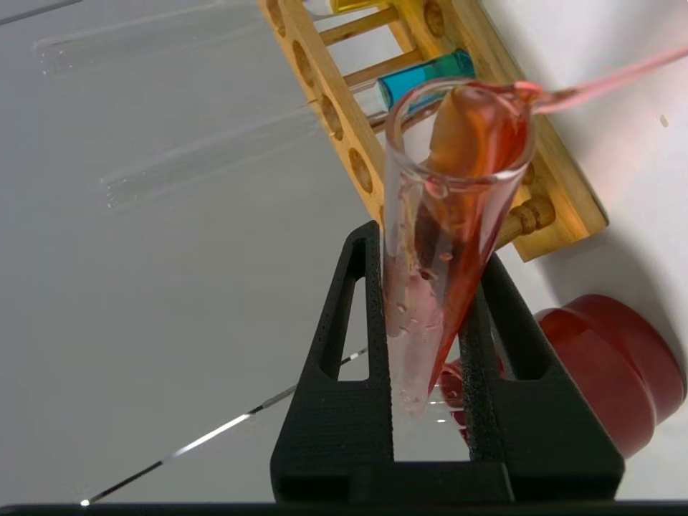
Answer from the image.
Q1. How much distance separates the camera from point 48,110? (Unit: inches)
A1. 16.5 in

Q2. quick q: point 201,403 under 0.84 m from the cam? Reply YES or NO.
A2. YES

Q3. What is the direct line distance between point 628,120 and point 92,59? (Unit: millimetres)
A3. 442 mm

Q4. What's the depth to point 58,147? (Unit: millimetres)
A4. 415 mm

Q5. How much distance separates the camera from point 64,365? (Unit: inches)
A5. 15.3 in

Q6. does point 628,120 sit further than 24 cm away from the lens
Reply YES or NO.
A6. NO

